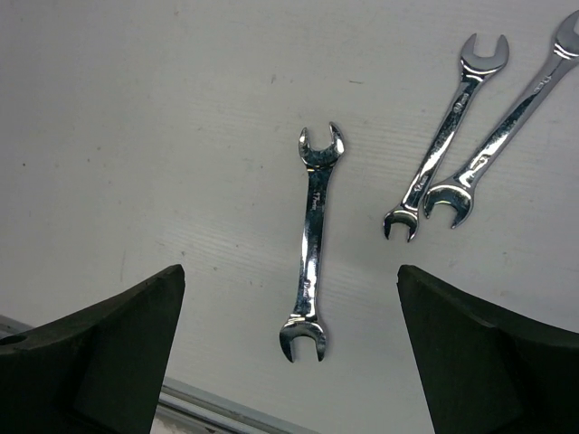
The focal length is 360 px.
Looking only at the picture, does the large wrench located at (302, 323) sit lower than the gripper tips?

yes

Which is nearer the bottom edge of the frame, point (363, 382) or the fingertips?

point (363, 382)

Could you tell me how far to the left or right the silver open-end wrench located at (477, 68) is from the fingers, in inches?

right by 4.9 inches

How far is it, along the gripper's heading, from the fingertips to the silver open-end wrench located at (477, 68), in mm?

roughly 147 millimeters

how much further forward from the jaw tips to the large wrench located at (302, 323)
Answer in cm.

roughly 4.1 centimeters

